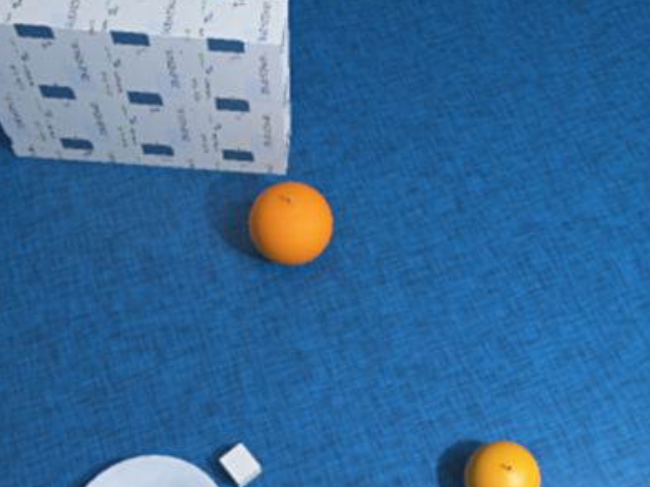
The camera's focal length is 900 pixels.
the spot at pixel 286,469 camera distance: 802 mm
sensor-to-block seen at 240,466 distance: 785 mm
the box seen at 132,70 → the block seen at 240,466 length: 369 mm
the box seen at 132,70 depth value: 830 mm
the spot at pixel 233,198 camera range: 943 mm
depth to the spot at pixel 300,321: 875 mm
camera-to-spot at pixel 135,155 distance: 947 mm
